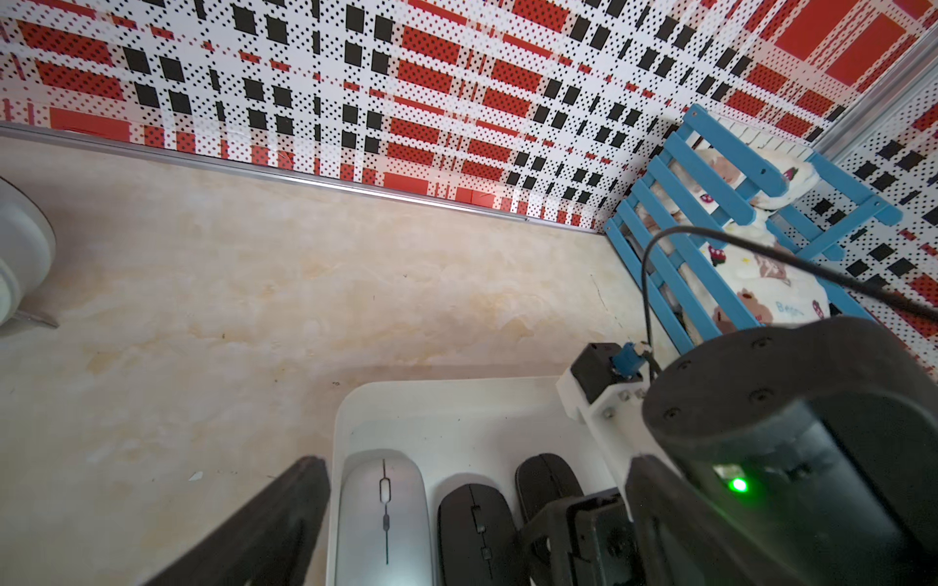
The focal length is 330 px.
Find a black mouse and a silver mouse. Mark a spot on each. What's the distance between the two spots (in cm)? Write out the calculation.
Black mouse: at (480, 552), depth ≈ 21.3 cm
Silver mouse: at (382, 556), depth ≈ 20.0 cm
Gap in the image plane ≈ 6.0 cm
Depth gap = 21.3 − 20.0 = 1.3 cm
Total distance = √(gap in the image plane² + depth gap²) = √(6.0² + 1.3²) = 6.1 cm
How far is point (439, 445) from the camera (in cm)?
27.5
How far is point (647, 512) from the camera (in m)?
0.09
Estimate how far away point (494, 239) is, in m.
0.49
